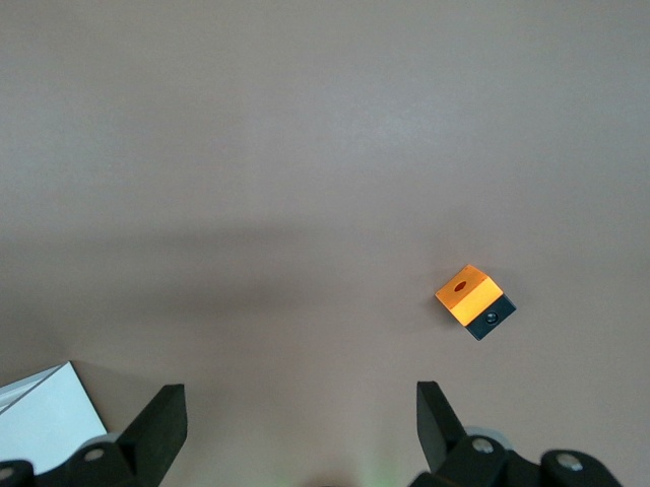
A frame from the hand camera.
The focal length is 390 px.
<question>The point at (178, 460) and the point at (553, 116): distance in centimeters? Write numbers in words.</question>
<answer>Eighty centimetres.</answer>
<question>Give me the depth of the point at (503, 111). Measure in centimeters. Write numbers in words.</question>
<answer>Fifty-six centimetres.</answer>
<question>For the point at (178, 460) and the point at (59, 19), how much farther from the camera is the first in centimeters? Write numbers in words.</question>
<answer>Fourteen centimetres.</answer>
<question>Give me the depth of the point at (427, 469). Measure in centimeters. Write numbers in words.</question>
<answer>Sixty-seven centimetres.</answer>
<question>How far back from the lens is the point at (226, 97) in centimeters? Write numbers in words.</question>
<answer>Fifty-five centimetres.</answer>
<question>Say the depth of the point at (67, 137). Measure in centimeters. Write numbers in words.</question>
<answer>Fifty-five centimetres.</answer>
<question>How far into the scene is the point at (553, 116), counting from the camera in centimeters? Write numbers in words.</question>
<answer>Fifty-six centimetres.</answer>
